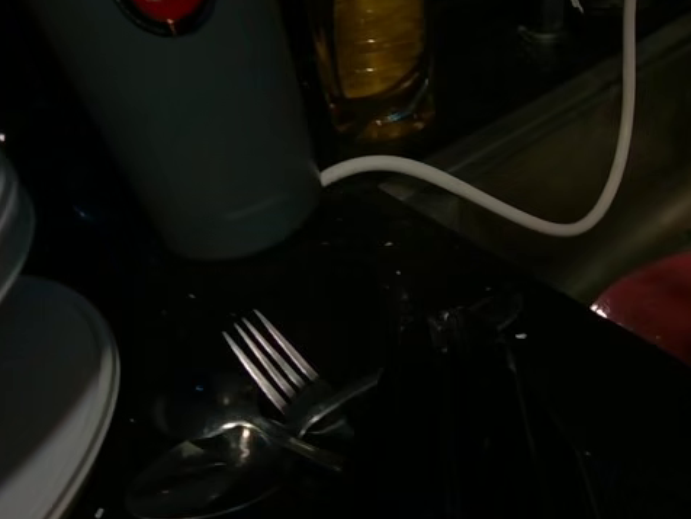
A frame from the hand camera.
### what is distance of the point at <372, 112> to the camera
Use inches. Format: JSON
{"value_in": 18.0}

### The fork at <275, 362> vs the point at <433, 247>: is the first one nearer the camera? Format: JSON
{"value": true}

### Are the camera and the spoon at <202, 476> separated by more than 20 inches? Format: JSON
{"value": false}

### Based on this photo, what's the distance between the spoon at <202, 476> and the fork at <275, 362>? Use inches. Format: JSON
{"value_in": 2.4}

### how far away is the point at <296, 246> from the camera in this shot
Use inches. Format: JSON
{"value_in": 14.8}

